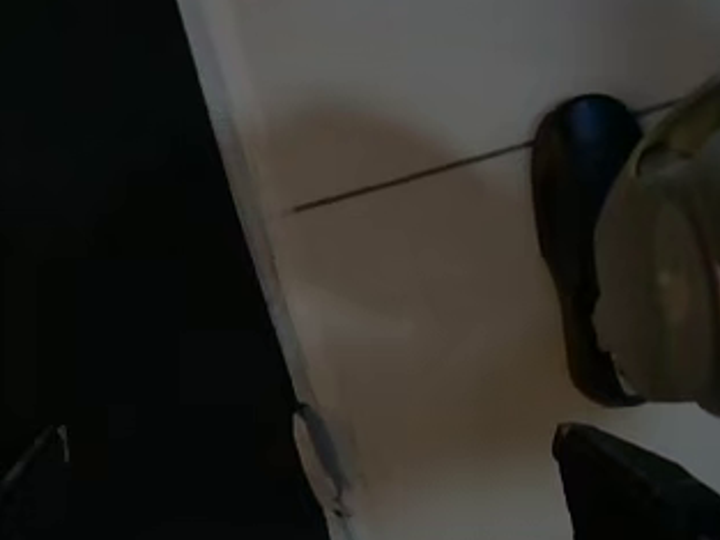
* **spatial distance the surface at [592, 10] to the surface at [590, 120]:** 6.3 centimeters
* **spatial distance the surface at [201, 88] to the surface at [378, 270]:** 15.6 centimeters
* **est. distance the surface at [47, 49] to the surface at [14, 490]:** 53.9 centimeters
* **nearest to cam (the surface at [47, 49]|the surface at [14, 490]):** The surface at [14, 490]
* **depth reading for the surface at [378, 270]:** 59.8 centimeters
